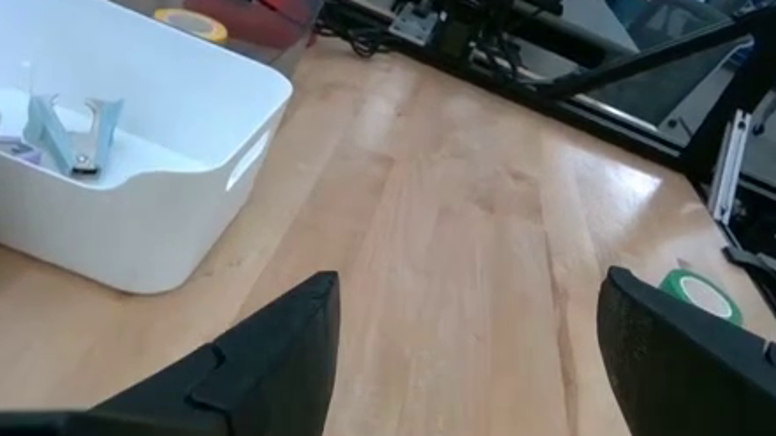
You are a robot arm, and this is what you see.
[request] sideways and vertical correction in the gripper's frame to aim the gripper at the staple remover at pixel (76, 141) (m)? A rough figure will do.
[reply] Left 0.21 m, then down 0.03 m.
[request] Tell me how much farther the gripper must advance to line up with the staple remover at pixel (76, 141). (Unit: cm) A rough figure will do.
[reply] Approx. 22 cm.
